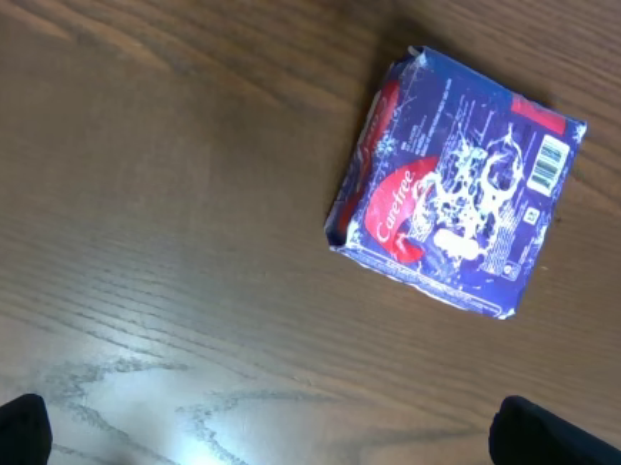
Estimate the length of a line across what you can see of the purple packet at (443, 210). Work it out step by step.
Physical size ≈ 12.5 cm
Endpoints: (413, 286), (494, 83)
Size in pixels = √((494 - 413)² + (286 - 83)²) = 219 px
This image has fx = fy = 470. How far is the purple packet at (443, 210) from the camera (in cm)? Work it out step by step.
Distance from the camera = focal length × physical size / size in pixels = 470 × 12.5 / 219 = 26.8 cm
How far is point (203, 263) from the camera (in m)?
0.307
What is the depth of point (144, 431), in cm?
31.4
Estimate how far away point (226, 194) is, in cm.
30.5
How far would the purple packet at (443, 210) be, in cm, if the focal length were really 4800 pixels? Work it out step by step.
Distance from the camera = focal length × physical size / size in pixels = 4800 × 12.5 / 219 = 274.0 cm
